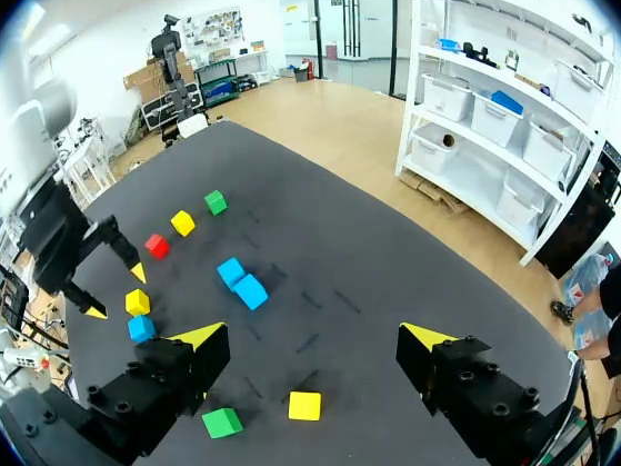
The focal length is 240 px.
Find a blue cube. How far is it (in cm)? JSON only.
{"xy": [251, 291], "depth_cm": 28.0}
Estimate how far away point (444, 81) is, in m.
0.90
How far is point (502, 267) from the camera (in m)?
1.08
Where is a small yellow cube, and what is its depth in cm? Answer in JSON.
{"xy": [138, 301], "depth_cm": 26.6}
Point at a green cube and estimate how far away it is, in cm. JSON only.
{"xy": [221, 424], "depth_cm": 17.7}
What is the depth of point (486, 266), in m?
1.09
